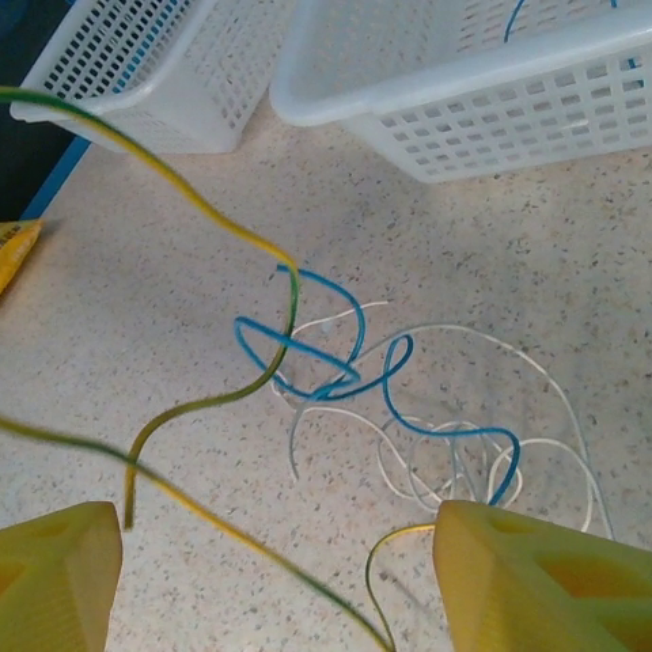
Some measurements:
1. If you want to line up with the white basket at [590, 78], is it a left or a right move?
Right
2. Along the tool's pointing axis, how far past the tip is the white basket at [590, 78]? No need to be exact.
Roughly 0.15 m
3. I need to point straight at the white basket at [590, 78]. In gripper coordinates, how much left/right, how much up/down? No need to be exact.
0.12 m to the right and 0.07 m up
